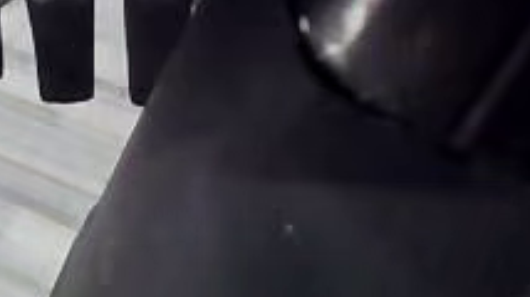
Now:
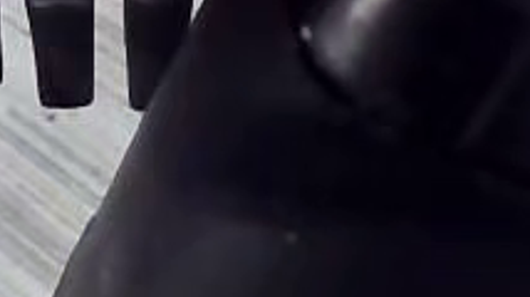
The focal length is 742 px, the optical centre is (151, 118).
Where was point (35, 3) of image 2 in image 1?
on the gripper
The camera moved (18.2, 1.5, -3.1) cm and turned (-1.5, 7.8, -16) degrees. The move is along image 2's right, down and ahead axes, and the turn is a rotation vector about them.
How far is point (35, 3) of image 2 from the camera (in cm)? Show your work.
In image 1: it moves with the camera, so can't triangulate
Depth: about 14.5 cm
